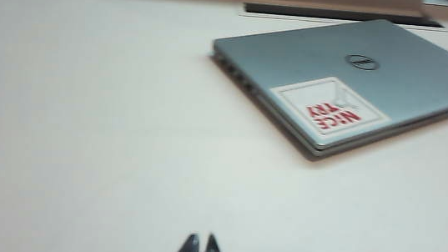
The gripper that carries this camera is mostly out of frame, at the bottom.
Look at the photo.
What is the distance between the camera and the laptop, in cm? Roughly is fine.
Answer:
around 43 centimetres
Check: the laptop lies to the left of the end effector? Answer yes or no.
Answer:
no
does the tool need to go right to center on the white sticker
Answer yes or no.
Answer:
yes
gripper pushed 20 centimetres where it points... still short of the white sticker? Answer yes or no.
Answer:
yes
